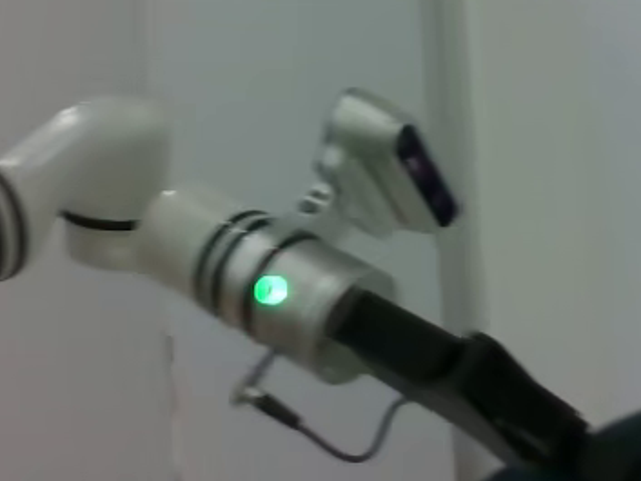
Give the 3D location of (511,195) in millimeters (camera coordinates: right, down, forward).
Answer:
(205, -49, 1172)

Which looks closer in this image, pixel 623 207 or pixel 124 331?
pixel 623 207

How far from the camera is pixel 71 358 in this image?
1391mm

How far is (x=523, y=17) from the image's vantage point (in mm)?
1099

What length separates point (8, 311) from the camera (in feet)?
4.537

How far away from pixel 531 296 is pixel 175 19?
0.592 meters

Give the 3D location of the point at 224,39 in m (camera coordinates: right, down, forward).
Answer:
(-0.122, -0.257, 1.409)

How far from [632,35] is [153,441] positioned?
0.808 metres

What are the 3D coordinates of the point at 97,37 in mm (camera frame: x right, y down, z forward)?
(-277, -255, 1398)

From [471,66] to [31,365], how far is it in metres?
0.643

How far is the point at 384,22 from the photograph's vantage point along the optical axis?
4.630 ft

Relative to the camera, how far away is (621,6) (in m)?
0.896

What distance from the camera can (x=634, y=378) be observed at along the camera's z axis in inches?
36.51

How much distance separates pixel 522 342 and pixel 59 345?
1.892 ft

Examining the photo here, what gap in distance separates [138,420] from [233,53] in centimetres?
47.4

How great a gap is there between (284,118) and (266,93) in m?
0.040

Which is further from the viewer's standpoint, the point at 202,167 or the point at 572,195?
the point at 202,167

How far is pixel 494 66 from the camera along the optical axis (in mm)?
1183

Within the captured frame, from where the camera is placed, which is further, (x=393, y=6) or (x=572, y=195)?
(x=393, y=6)

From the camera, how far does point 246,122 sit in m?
1.412

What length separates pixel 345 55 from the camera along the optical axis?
1.414 metres
